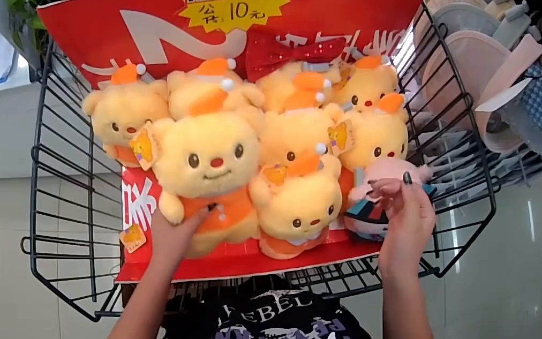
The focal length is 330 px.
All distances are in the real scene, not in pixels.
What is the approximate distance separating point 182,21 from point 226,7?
64 mm

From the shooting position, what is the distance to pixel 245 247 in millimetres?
647

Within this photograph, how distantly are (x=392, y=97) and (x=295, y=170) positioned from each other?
231 millimetres

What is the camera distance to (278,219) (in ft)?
1.63

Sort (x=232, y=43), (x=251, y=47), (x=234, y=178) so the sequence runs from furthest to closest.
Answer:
(x=232, y=43)
(x=251, y=47)
(x=234, y=178)

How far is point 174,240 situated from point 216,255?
227mm

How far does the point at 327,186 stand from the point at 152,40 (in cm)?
34.8

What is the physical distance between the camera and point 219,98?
41.1cm

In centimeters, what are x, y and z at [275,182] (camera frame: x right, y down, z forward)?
(0.7, 1.9, 50.3)

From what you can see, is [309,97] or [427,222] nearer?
[427,222]

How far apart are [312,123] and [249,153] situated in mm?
147

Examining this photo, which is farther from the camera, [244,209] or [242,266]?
[242,266]

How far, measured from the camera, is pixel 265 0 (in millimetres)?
408

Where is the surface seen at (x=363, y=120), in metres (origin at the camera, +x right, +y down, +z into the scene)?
(0.163, -0.081, 0.555)

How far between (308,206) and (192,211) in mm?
175

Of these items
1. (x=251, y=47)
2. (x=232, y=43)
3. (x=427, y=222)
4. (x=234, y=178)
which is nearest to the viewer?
(x=427, y=222)

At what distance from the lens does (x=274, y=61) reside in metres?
0.51

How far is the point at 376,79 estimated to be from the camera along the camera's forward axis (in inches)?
22.96

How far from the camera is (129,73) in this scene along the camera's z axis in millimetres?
484

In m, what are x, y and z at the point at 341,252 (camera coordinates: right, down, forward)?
(0.147, 0.167, 0.646)

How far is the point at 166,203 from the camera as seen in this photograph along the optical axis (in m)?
0.41

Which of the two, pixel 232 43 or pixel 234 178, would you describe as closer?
pixel 234 178

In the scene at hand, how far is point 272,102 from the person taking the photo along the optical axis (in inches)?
21.45
